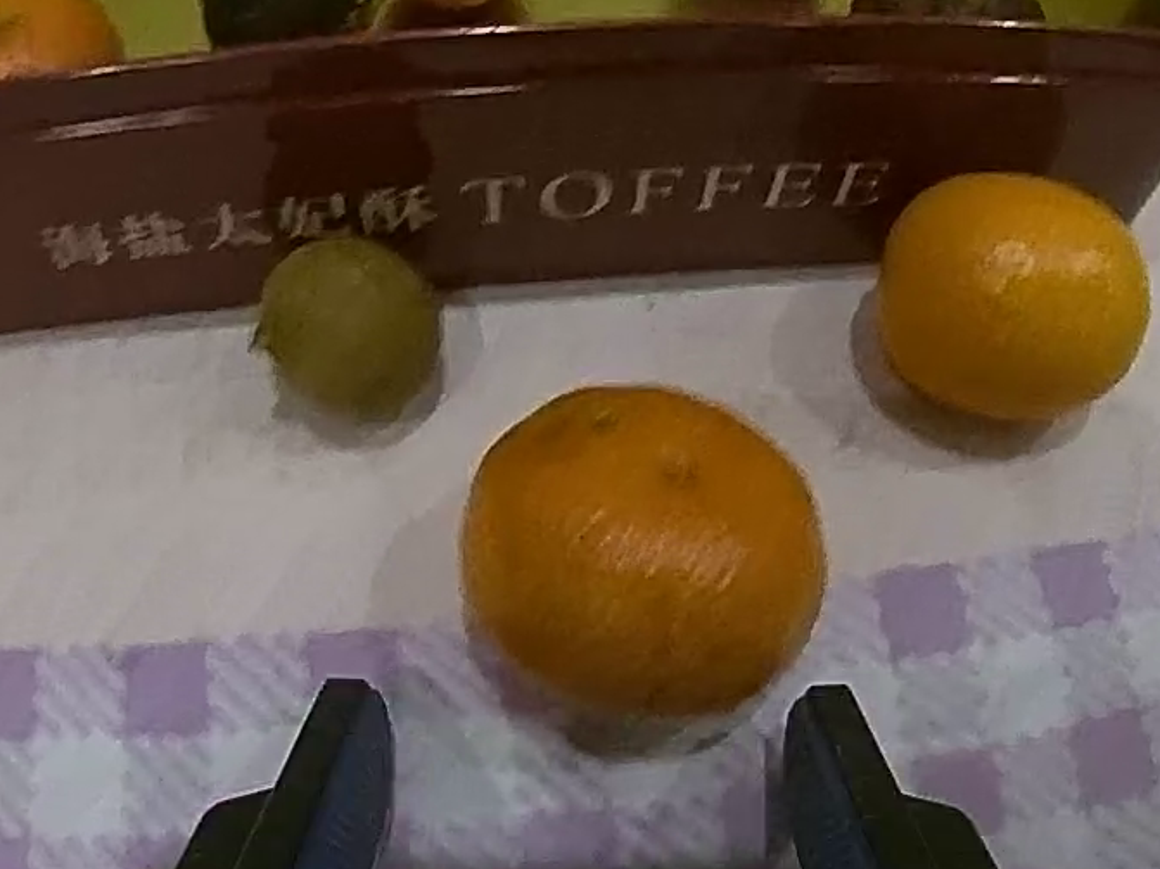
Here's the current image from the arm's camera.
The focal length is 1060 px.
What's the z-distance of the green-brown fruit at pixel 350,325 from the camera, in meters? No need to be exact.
0.13 meters

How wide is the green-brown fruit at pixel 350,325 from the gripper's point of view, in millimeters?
25 millimeters

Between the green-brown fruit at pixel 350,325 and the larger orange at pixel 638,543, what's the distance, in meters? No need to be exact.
0.05 meters

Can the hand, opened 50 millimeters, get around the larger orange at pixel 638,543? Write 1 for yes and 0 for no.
1

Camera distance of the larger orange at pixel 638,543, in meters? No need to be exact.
0.11 meters

